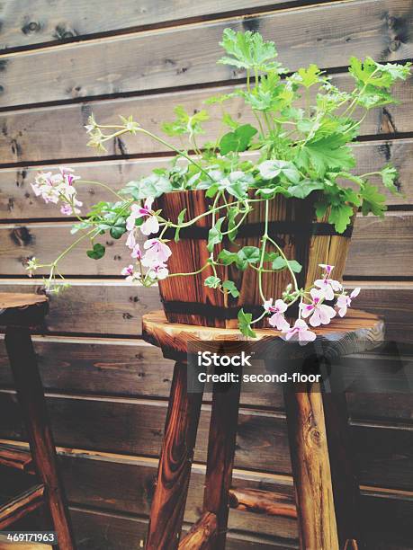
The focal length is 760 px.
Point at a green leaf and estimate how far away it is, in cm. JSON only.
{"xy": [248, 51], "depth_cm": 96.0}
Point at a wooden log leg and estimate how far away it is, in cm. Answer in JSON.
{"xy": [221, 457], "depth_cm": 114.8}
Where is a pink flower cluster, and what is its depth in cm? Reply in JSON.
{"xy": [311, 308], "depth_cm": 89.4}
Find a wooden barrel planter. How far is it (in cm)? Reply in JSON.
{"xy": [195, 255], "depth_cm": 94.4}
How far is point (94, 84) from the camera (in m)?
1.473
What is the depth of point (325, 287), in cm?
88.4
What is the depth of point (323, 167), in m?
0.897
